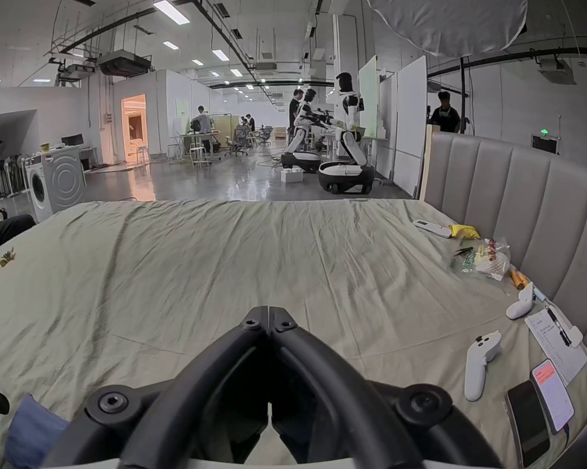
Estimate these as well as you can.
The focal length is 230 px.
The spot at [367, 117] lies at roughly 3.48 m from the camera.
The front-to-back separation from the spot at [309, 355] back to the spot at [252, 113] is 6.31 m.
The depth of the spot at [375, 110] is 3.22 m.
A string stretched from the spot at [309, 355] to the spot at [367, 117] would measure 4.19 m.
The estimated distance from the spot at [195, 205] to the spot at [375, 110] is 3.49 m.
